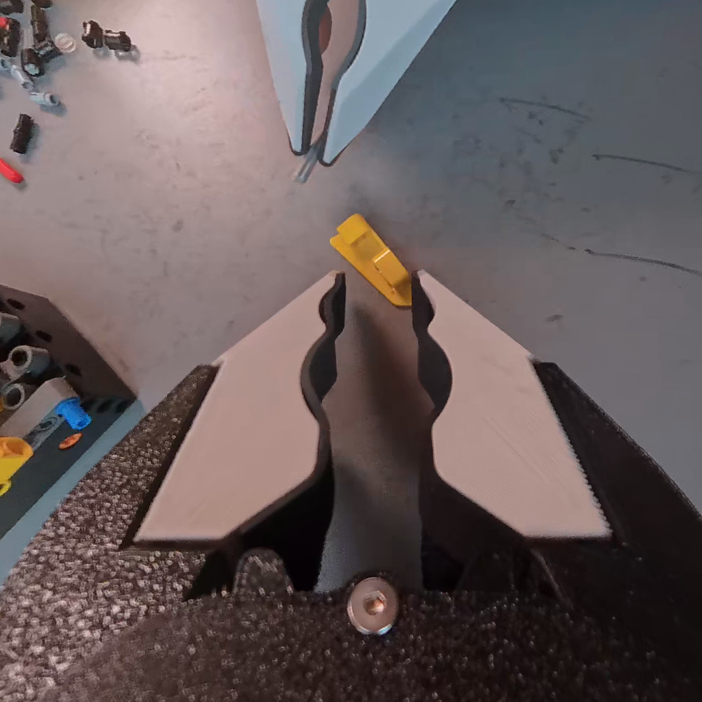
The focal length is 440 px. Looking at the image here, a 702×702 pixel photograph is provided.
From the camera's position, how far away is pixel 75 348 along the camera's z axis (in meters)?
0.161

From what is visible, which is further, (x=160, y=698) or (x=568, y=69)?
(x=568, y=69)

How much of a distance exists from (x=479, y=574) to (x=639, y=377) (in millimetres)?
112

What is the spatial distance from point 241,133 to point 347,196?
0.053 metres

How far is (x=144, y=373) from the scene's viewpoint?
0.169 metres

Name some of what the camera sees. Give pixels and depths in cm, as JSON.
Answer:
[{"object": "table", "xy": [602, 166], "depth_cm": 15.0}]

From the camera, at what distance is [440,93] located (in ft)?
0.542

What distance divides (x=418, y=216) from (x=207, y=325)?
87 mm

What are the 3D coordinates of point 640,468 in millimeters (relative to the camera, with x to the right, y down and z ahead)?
(48, 19, 71)

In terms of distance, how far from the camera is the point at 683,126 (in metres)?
0.146

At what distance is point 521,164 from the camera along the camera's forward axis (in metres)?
0.155

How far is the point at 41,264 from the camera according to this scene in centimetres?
18.4

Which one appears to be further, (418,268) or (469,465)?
(418,268)

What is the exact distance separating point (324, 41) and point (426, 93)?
44mm

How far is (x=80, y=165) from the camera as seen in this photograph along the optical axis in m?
0.188

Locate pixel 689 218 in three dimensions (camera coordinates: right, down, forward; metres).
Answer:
(0.118, -0.046, 0.142)

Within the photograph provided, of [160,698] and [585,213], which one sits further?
[585,213]

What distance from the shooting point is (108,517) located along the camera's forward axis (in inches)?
2.76
